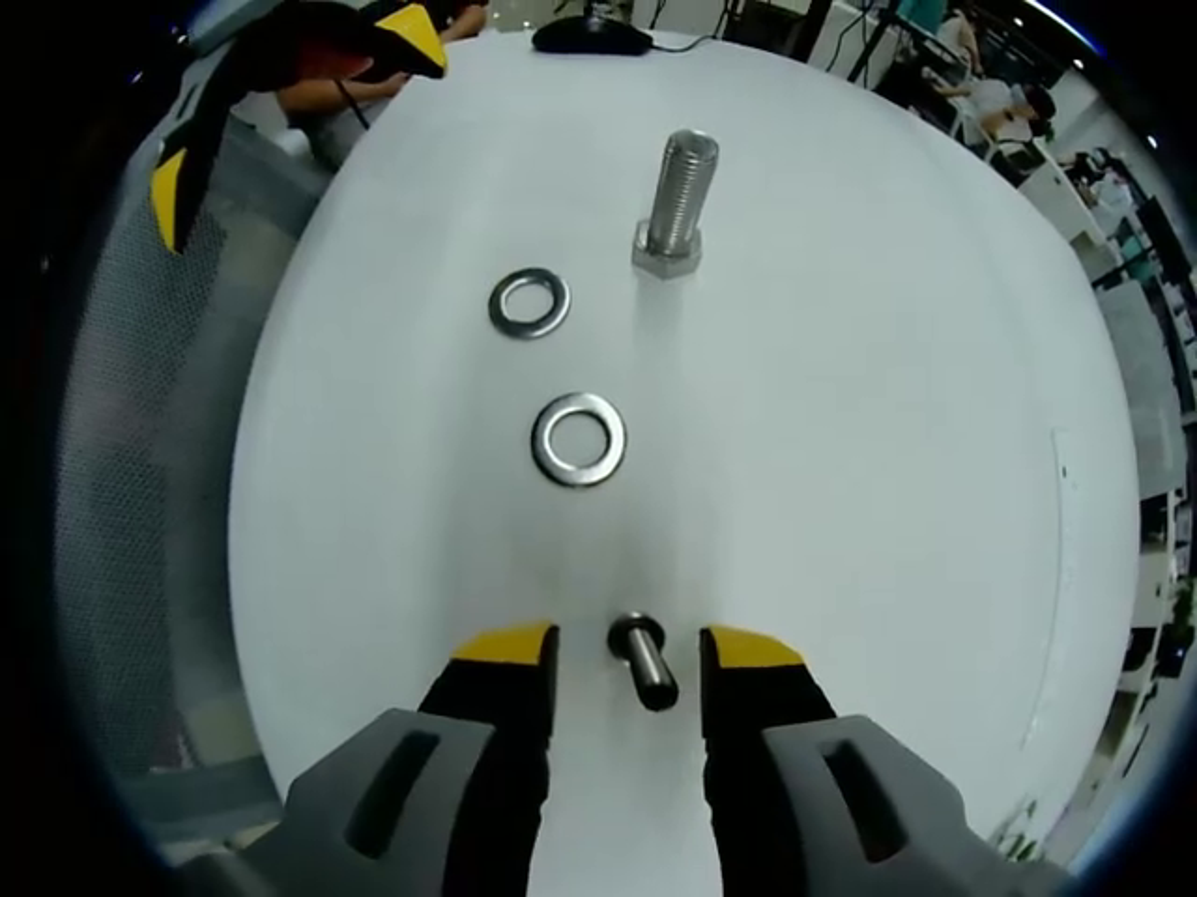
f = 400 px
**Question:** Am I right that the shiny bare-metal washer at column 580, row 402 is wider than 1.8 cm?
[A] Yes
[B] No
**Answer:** A

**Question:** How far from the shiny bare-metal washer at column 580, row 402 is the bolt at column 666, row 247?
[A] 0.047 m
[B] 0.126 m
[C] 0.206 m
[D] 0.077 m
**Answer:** D

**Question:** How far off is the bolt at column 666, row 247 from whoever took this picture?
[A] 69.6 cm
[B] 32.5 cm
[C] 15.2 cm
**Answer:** C

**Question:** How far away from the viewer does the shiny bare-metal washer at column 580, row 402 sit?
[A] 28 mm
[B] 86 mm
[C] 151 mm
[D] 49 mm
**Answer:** C

